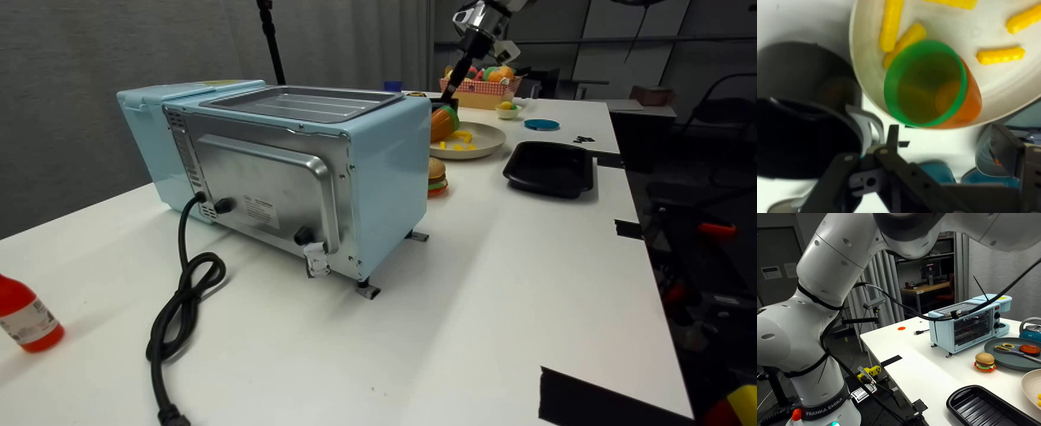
**Question:** What is the depth value of the green cup at (891, 85)?
A. 139 centimetres
B. 72 centimetres
C. 37 centimetres
D. 19 centimetres
**Answer:** D

**Question:** Could you estimate how far the plate at (964, 29) is from the camera?
A. 14 centimetres
B. 34 centimetres
C. 22 centimetres
**Answer:** C

**Question:** depth of the black pot at (787, 71)
A. 25 centimetres
B. 12 centimetres
C. 17 centimetres
**Answer:** C

**Question:** Depth to the point at (881, 67), please.
A. 6 centimetres
B. 22 centimetres
C. 3 centimetres
D. 12 centimetres
**Answer:** B

**Question:** What's the distance from my viewpoint to the point at (901, 67)?
A. 19 centimetres
B. 12 centimetres
C. 7 centimetres
D. 32 centimetres
**Answer:** A

**Question:** For this image, determine the depth of the point at (800, 24).
A. 19 centimetres
B. 9 centimetres
**Answer:** A

**Question:** depth of the point at (833, 107)
A. 10 centimetres
B. 5 centimetres
C. 17 centimetres
D. 30 centimetres
**Answer:** C

**Question:** How far away does the point at (990, 171) sit from the point where this was shot?
A. 71 centimetres
B. 27 centimetres
C. 44 centimetres
**Answer:** C

